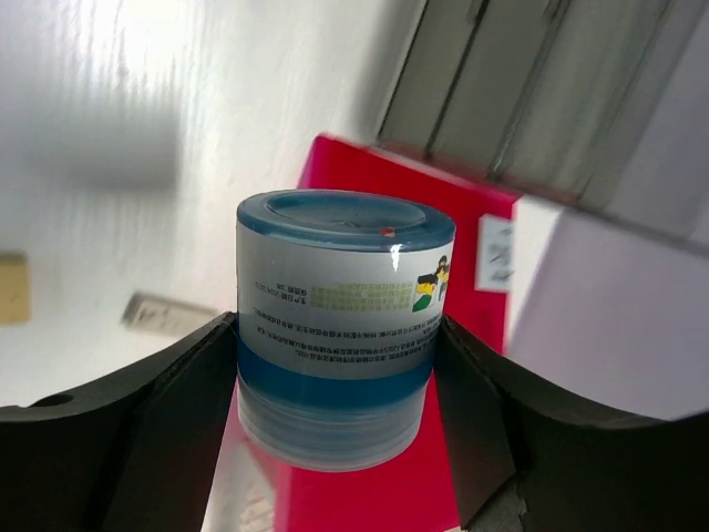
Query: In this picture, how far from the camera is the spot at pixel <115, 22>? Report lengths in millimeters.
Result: roughly 201 millimeters
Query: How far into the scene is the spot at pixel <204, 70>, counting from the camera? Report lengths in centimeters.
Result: roughly 23.3 centimeters
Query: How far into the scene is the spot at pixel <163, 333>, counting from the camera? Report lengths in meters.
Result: roughly 0.267 meters
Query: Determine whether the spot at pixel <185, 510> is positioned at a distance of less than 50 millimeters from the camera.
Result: no
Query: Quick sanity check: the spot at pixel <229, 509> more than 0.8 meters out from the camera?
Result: no
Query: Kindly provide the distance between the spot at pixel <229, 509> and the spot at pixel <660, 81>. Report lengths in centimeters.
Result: roughly 43.9 centimeters
